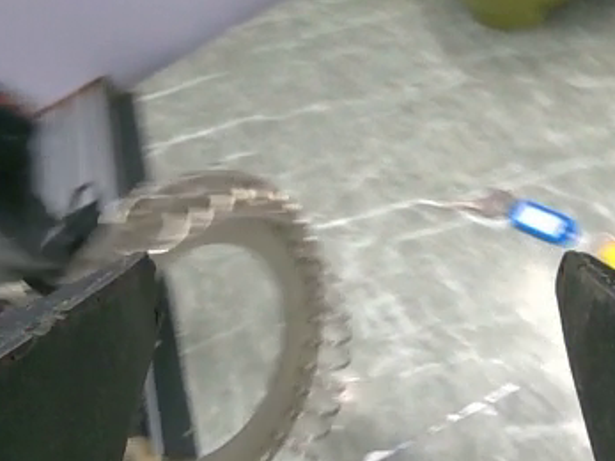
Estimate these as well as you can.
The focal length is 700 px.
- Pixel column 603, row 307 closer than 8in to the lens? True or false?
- true
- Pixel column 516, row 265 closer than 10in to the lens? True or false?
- false
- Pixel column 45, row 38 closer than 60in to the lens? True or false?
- true
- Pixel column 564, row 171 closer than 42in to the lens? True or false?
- true
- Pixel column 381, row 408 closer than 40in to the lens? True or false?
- true
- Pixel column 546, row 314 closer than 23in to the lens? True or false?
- true
